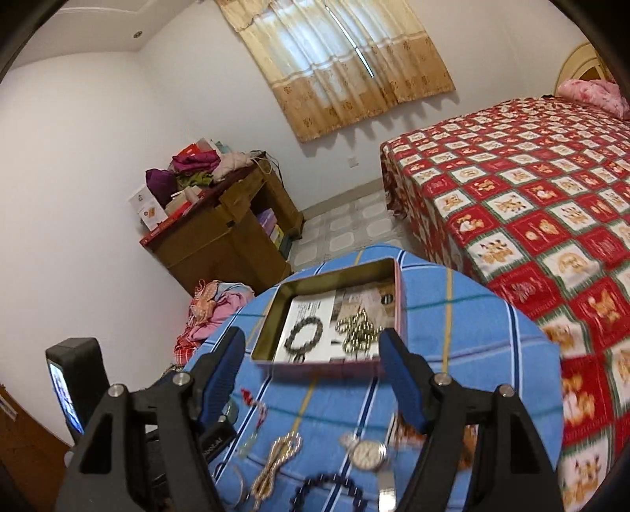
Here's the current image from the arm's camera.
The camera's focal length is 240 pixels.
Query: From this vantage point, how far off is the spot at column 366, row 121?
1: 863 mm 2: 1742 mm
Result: 2
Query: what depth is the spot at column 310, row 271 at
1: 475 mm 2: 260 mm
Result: 1
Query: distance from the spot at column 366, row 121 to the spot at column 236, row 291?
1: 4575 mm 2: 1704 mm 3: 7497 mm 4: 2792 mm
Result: 2
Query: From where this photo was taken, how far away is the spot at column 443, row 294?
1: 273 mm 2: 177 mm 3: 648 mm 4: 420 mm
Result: 1
